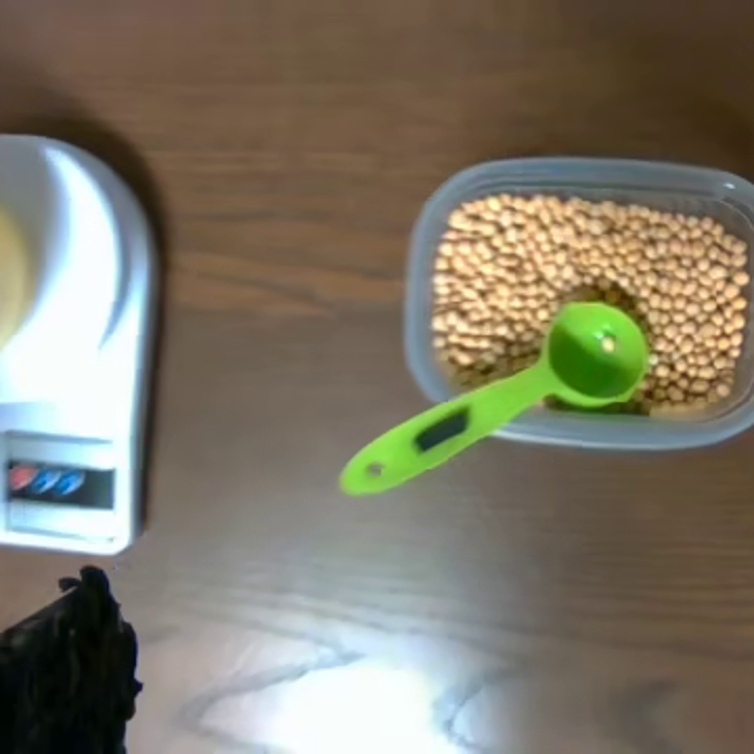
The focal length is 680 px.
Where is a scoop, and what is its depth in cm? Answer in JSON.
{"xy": [589, 367], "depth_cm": 29.7}
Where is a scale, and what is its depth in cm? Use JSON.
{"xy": [3, 447], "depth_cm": 36.7}
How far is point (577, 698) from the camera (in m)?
0.35
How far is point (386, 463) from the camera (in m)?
0.28
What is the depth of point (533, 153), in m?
0.36
